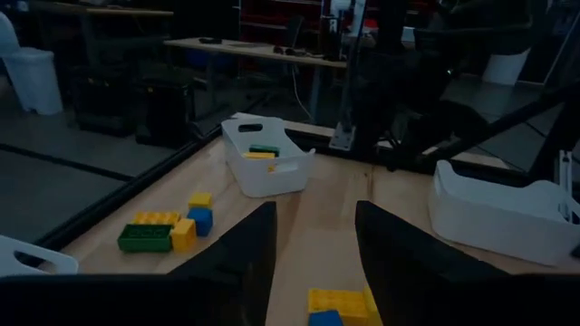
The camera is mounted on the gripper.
The end effector reaches the small orange block near x=184, y=230 with its fingertips after moving 15.3 cm to the left, 15.7 cm down and 23.8 cm forward.
The along-axis distance from the fingertips to the square yellow-orange brick near x=345, y=302 works out to 15.6 cm.
The TCP must translate sideways to align with the square yellow-orange brick near x=345, y=302, by 4.9 cm to the right.
